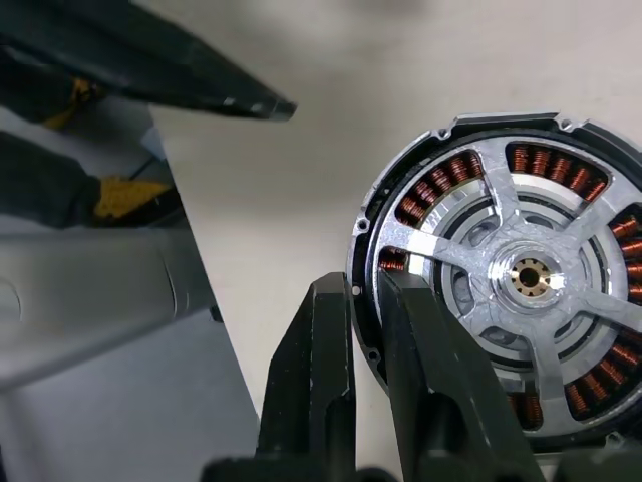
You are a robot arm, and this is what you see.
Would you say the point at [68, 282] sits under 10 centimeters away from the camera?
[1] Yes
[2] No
2
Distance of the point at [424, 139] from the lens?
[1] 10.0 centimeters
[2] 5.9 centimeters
1
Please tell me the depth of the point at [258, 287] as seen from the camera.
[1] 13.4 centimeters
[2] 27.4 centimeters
1
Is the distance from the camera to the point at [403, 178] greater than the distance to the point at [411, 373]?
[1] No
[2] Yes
2
